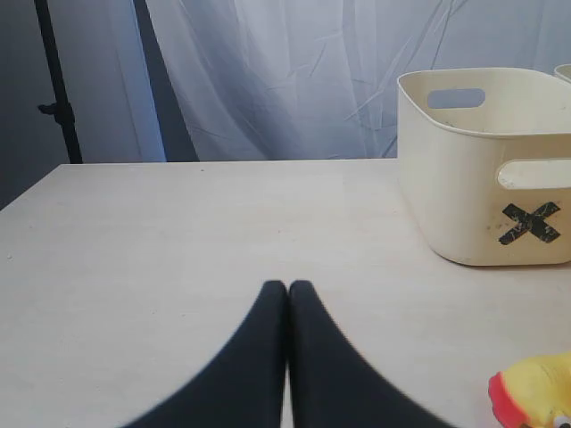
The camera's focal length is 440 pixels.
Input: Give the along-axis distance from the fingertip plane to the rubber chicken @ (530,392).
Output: The rubber chicken @ (530,392) is 11.7 cm ahead.
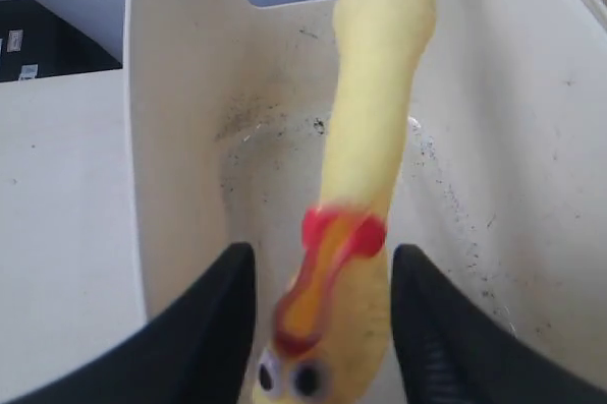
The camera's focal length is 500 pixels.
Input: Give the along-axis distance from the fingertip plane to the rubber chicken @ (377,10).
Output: The rubber chicken @ (377,10) is 4.9 cm ahead.
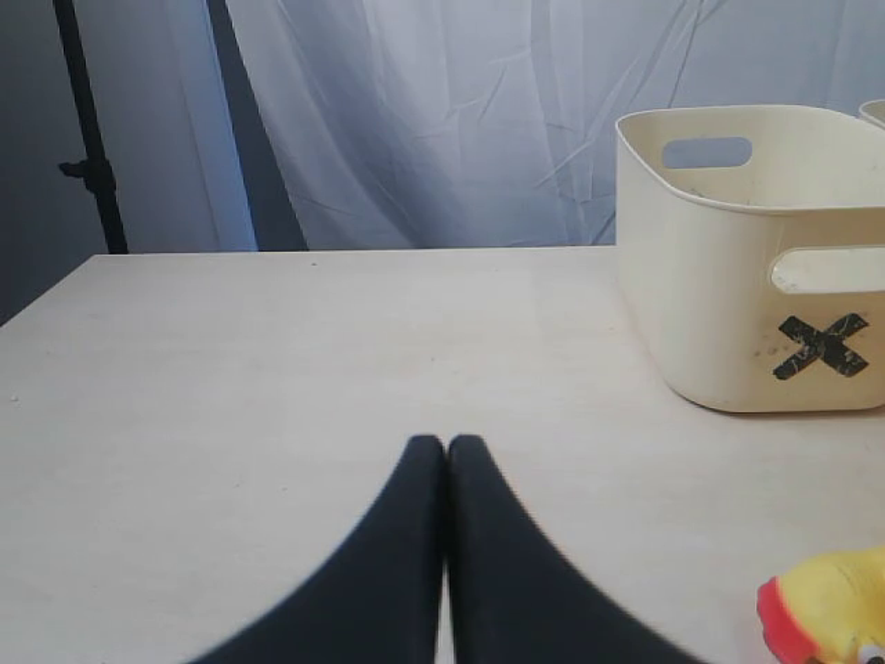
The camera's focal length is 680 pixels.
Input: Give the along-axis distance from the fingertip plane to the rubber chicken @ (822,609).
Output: The rubber chicken @ (822,609) is 11.7 cm ahead.
